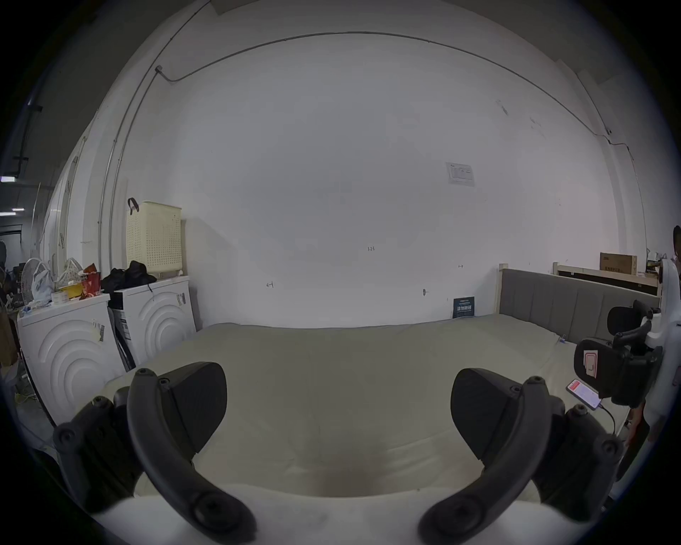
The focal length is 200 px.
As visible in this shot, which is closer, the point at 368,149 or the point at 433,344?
the point at 433,344

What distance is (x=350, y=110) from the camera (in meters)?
1.087

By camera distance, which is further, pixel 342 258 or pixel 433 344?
pixel 342 258

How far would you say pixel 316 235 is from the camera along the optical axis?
1.180 m

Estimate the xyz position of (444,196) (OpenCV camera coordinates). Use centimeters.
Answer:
(67.2, -50.2, 113.2)

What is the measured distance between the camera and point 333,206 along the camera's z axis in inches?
45.73

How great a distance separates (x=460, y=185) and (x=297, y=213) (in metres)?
1.097

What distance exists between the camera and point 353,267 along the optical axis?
46.80 inches

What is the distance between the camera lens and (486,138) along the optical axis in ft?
3.487

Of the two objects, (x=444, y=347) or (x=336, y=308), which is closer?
(x=444, y=347)

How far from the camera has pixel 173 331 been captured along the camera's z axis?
2.991 feet

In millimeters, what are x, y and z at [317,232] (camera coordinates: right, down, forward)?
(-142, -241, 1178)

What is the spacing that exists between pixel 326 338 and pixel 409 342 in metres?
0.419

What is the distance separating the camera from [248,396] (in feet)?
1.684

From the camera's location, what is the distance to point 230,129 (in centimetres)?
111.4

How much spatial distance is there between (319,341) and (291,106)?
61.60 inches

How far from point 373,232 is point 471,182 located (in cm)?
81.3

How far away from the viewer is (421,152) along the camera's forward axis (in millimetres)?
1108

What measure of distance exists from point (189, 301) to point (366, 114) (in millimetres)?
1752

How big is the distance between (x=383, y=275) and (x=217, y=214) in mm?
1182

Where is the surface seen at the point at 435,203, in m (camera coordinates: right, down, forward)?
(0.600, -0.447, 1.140)
